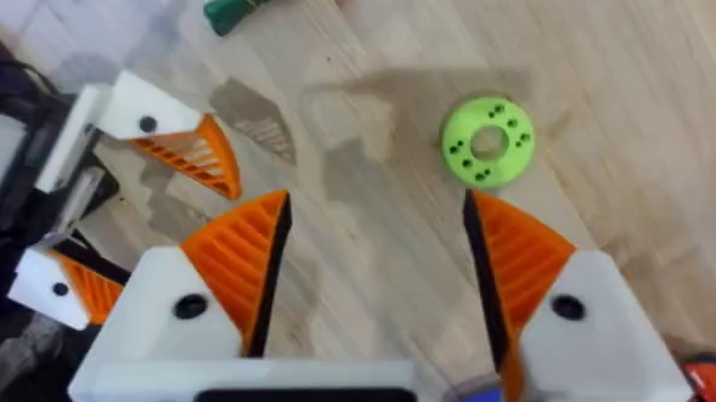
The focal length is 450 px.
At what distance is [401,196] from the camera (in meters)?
0.46

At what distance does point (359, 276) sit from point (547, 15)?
0.32 m

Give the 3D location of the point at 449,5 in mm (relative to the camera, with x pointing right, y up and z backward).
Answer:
(87, 186, -416)

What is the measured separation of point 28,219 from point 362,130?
0.28 m

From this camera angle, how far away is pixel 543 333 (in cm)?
10.1

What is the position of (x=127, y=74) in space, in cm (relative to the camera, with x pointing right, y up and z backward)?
(-13.7, 7.5, -26.8)

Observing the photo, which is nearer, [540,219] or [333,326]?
[540,219]

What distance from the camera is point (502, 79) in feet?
1.41

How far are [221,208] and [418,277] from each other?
224mm

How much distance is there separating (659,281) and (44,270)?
56.4cm

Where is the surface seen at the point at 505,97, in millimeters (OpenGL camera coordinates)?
(146, 103, -434)

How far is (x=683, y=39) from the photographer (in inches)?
16.27

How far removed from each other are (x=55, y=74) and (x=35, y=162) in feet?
0.79

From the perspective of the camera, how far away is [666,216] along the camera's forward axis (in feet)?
1.50

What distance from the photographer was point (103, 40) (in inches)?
17.23

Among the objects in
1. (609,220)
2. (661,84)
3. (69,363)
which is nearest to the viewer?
(661,84)

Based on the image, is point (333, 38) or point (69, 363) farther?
point (69, 363)

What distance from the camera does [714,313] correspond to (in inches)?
18.95

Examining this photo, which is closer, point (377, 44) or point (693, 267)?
point (377, 44)

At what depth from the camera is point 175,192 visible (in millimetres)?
474

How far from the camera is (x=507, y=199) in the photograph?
0.46 m

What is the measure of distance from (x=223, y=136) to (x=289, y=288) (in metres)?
0.24

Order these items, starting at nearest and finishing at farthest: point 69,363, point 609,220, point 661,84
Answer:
point 661,84, point 609,220, point 69,363
